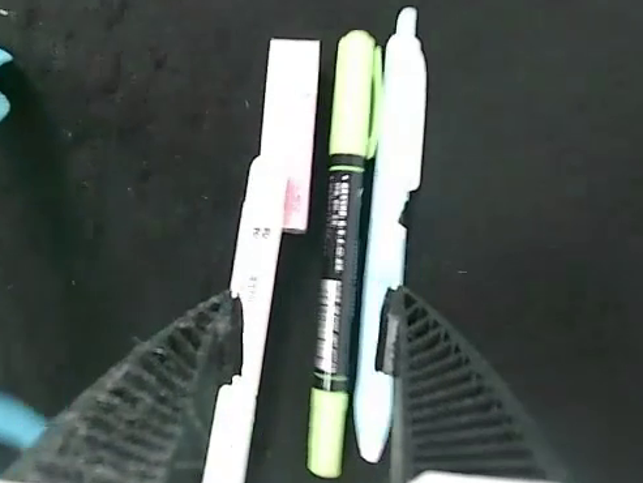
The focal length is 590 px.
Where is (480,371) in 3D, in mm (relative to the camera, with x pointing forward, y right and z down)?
(110, 29, 23)

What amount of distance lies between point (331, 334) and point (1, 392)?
105mm

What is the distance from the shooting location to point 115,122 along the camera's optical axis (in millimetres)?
187

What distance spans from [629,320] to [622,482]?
2.05 inches

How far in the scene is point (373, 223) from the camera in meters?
0.190

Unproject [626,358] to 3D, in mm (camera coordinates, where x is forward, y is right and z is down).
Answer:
(199, 99, 38)

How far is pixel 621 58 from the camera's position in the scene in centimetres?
20.1

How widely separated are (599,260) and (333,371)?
0.095 m

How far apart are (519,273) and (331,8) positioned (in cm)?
10.6

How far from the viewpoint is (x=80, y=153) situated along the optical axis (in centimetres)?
18.6

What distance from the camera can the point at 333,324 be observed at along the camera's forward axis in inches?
7.30

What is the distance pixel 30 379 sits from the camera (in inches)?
7.19

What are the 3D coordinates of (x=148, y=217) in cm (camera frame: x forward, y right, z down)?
(18.7, -5.6, -0.8)

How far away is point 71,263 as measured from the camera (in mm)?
185

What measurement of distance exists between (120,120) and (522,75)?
0.132m

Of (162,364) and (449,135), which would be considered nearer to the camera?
(162,364)

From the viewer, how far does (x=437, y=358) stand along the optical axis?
0.114m

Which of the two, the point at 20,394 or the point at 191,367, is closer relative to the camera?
the point at 191,367

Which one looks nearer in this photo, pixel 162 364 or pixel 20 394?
pixel 162 364

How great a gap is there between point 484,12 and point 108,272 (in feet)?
0.488

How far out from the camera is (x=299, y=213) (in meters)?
0.185
